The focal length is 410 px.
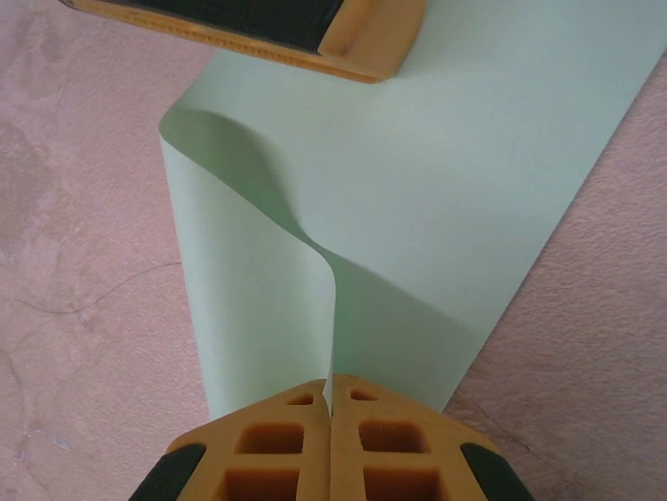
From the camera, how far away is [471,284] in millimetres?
87

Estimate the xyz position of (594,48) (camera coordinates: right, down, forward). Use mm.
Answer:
(52, -39, 80)

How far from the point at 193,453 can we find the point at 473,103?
85 mm

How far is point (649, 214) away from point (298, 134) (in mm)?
76

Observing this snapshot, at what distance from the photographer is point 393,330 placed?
9.2cm

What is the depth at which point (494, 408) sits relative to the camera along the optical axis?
0.276 ft

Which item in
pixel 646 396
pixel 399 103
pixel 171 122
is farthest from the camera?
pixel 171 122

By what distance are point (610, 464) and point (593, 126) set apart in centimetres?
6.4

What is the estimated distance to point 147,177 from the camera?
125mm

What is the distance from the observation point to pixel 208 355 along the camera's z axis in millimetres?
110

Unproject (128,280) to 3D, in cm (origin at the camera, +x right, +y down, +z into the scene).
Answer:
(-6.2, 1.0, 12.6)

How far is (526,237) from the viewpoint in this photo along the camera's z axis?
0.274ft

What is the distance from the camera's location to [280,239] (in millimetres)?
103

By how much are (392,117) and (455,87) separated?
0.015 metres

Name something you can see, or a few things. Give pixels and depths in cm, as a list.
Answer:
- sheet [438, 198]: 9.0 cm

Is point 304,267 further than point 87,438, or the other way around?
point 87,438

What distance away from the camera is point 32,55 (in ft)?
0.493

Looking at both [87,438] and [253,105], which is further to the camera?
[87,438]
